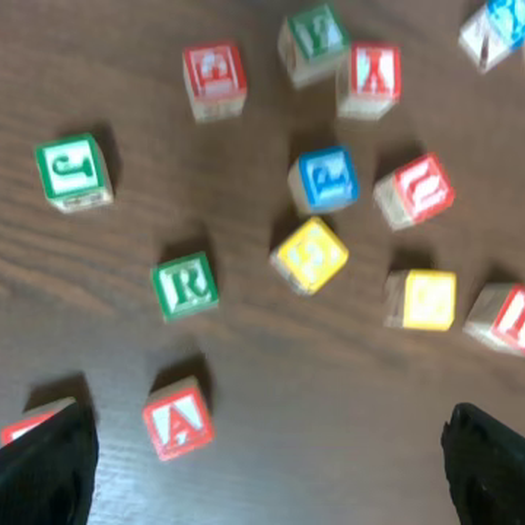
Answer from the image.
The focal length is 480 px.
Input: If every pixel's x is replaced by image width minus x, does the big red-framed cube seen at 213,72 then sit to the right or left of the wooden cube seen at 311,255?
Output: right
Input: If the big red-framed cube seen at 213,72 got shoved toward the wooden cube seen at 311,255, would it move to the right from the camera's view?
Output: yes
